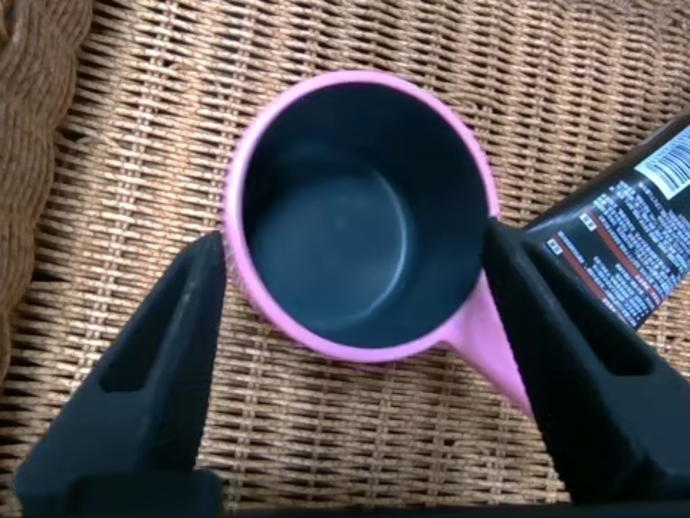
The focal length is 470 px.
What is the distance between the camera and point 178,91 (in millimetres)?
185

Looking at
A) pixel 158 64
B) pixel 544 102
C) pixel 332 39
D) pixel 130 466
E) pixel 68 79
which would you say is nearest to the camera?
pixel 130 466

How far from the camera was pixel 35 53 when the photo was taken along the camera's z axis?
0.137m

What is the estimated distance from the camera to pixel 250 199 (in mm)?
181

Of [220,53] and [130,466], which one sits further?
[220,53]

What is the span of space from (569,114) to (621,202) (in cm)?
5.8

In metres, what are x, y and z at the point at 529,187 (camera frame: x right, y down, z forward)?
(0.089, -0.035, 0.231)

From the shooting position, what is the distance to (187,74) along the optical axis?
18.6 cm

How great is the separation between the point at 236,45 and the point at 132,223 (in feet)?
0.284

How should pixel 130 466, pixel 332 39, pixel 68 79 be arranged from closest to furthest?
pixel 130 466 < pixel 68 79 < pixel 332 39

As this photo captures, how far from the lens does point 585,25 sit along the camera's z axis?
0.249 meters

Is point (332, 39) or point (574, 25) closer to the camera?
point (332, 39)

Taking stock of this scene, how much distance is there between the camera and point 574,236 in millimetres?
212

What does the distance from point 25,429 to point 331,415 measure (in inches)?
4.50

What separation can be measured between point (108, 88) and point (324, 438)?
0.165 meters

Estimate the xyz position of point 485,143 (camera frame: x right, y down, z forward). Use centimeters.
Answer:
(6.6, -5.5, 22.5)

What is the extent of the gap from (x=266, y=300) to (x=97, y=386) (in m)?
0.058

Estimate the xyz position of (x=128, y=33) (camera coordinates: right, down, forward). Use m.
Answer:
(-0.087, -0.091, 0.180)

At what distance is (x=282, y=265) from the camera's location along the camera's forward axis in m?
0.188

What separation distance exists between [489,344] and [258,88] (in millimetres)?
137

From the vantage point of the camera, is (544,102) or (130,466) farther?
(544,102)

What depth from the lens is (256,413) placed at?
0.601ft

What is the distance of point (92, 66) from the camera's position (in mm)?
176
